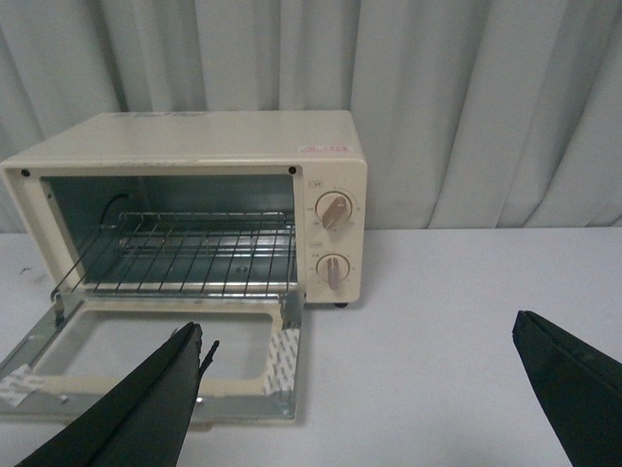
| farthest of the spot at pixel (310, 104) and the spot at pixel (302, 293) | the spot at pixel (310, 104) |
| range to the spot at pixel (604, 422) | 7 cm |
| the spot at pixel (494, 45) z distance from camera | 46 cm |
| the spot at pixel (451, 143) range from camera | 53 cm |
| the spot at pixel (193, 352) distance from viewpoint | 10 cm |
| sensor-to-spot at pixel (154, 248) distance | 50 cm |
